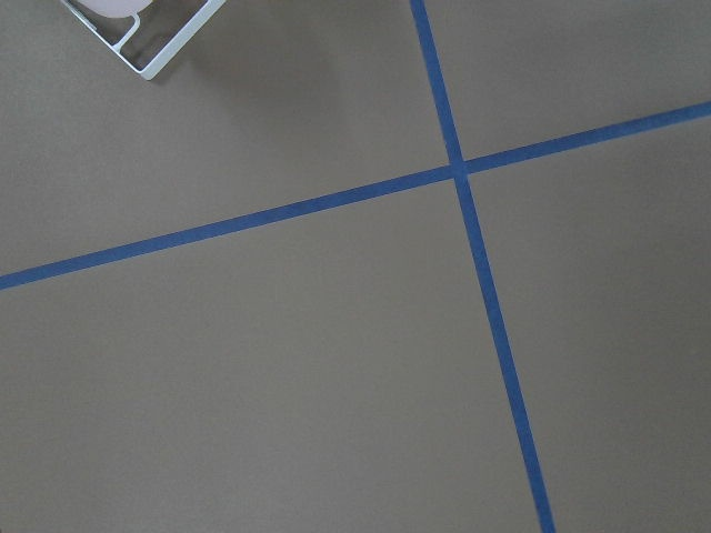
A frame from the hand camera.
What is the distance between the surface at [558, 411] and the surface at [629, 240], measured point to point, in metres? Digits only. 0.13
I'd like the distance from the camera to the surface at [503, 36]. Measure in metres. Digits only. 0.36
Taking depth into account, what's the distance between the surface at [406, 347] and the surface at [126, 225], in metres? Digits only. 0.22
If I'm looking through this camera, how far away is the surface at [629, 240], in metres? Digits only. 0.36
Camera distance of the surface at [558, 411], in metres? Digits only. 0.36
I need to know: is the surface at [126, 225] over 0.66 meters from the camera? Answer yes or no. no
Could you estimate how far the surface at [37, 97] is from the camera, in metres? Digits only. 0.38
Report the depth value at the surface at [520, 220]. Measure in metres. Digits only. 0.36
